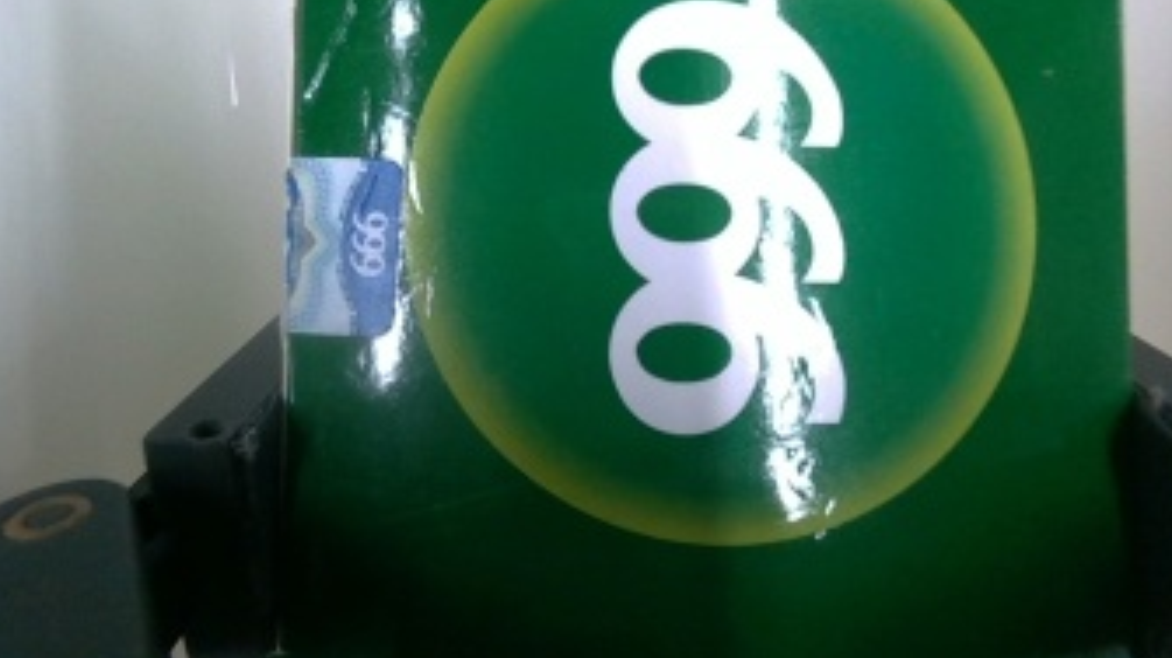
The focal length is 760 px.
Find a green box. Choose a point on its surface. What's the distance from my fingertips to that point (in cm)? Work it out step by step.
Where the fingertips would meet: at (674, 330), depth ≈ 11.2 cm
Green box: at (711, 379), depth ≈ 7.2 cm
Forward = object depth − fingertip depth = 7.2 − 11.2 = -4.0 cm
Right of the fingertips ≈ 0.0 cm
Down from the fingertips ≈ 0.2 cm
Straight-line distance = √(forward² + right² + down²) = √((-4.0)² + 0.0² + 0.2²) = 4.0 cm
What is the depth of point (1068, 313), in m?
0.073
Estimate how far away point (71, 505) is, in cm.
6.3
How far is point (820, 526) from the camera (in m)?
0.072
